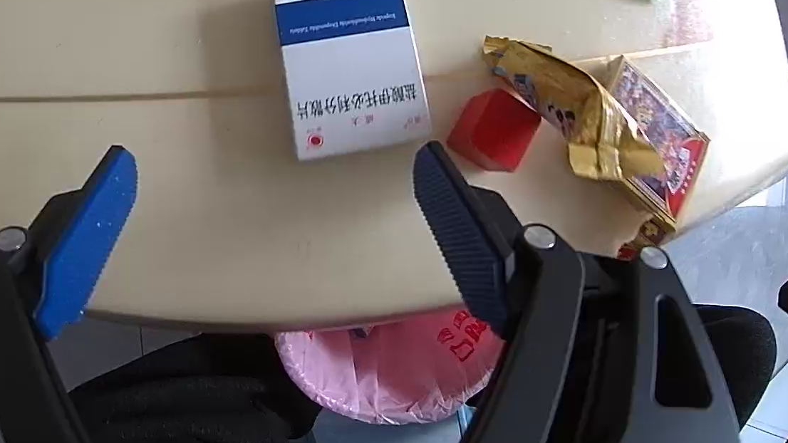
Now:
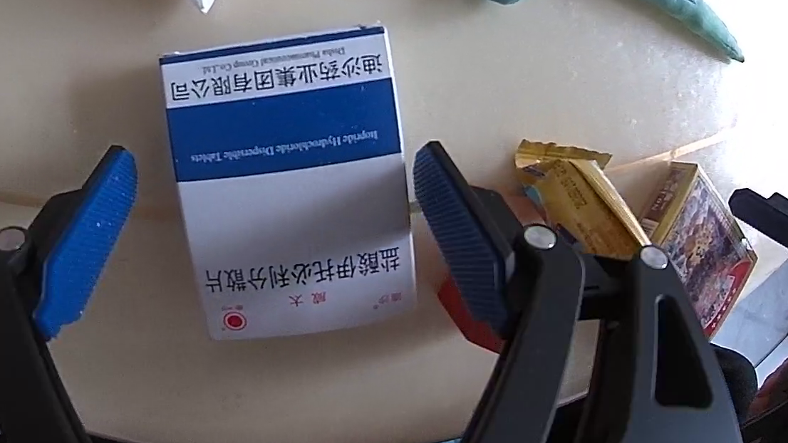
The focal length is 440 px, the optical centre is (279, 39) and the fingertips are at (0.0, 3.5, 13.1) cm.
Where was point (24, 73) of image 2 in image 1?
[161, 7]
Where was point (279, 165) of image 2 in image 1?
[342, 32]
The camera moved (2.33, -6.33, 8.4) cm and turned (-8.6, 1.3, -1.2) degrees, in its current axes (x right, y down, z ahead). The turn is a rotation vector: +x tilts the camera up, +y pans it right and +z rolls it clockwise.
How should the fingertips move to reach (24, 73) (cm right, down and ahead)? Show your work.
Same point in image 1: (161, 7)
Lens distortion: noticeable, but triangulation still works here
With the camera's turn undone = (161, 7) rotated by (8.6, -1.3, 1.2) degrees = (149, -64)
Shift in y = -64 - 73 = -137 px
Pixels from centre = -64 - 39 = -103 px
Depth = (focal length × move down - pixels from centre × move ahead) / shift = (440 × (-6.33) - (-103) × 8.4) / (-137) = (-2785.2 - (-865.2)) / (-137) = -1920 / (-137) = 14.0 cm
Right of the camera ≈ -9.2 cm
Down from the camera ≈ 1.2 cm
Offset = (right, down, depth) - fingertips = (-9.2, 1.2, 14.0) - (0.0, 3.5, 13.1) = (-9.2, -2.3, 0.9) cm
Between the fingers? no
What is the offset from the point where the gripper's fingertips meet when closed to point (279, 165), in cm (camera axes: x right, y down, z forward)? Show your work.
Same point in image 1: (342, 32)
Lens distortion: small
With the camera's turn undone = (342, 32) rotated by (8.6, -1.3, 1.2) degrees = (333, -33)
Shift in y = -33 - 165 = -198 px
Pixels from centre = -33 - 39 = -72 px
Depth = (focal length × move down - pixels from centre × move ahead) / shift = (440 × (-6.33) - (-72) × 8.4) / (-198) = (-2785.2 - (-604.8)) / (-198) = -2180.4 / (-198) = 11.0 cm
Right of the camera = (x - centre x) × depth / focal length = (279 - 279) × 11.0 / 440 = 0.0 cm
Down from the camera = (y - centre y) × depth / focal length = (165 - 39) × 11.0 / 440 = 3.1 cm
Offset = (right, down, depth) - fingertips = (0.0, 3.1, 11.0) - (0.0, 3.5, 13.1) = (0.0, -0.4, -2.1) cm
Between the fingers? yes
